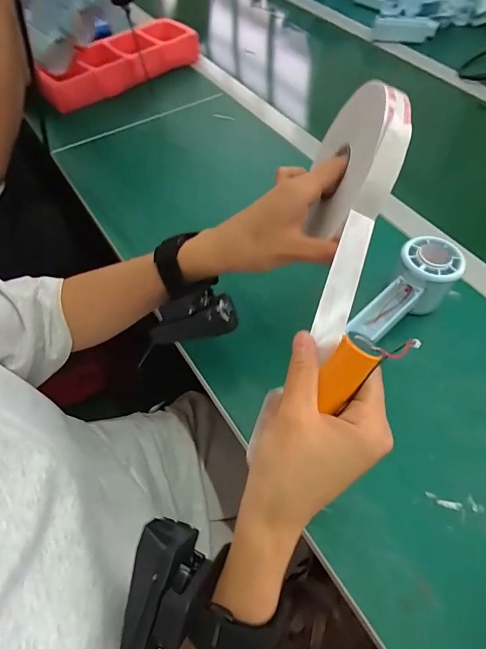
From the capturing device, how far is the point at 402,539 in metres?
0.282

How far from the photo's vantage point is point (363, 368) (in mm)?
196

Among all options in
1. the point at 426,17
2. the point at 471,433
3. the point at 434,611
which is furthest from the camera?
the point at 426,17

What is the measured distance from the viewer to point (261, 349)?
41.3 cm

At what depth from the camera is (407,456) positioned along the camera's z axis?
0.317 meters

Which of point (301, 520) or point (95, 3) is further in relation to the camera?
point (95, 3)

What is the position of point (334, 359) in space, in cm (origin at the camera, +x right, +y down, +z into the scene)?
(4.9, 1.8, 20.2)

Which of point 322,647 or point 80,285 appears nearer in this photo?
point 80,285

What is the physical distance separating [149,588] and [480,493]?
0.256 metres

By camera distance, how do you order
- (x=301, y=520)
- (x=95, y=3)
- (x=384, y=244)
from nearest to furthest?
(x=301, y=520) → (x=384, y=244) → (x=95, y=3)

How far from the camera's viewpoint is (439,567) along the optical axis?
27.2 centimetres

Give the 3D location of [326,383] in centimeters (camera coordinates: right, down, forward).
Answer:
(4.6, 3.3, 20.9)

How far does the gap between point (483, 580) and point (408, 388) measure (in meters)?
0.151

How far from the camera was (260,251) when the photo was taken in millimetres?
280

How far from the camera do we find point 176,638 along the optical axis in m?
0.199

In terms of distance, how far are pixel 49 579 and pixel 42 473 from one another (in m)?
0.058

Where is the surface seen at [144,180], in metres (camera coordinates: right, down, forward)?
(-0.150, -0.220, 0.578)

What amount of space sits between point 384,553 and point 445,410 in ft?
0.452

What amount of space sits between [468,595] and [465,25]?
1.038m

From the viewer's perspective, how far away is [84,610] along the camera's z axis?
0.213 metres

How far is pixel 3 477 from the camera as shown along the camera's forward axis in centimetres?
22.2

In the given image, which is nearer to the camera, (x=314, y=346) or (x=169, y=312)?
(x=314, y=346)
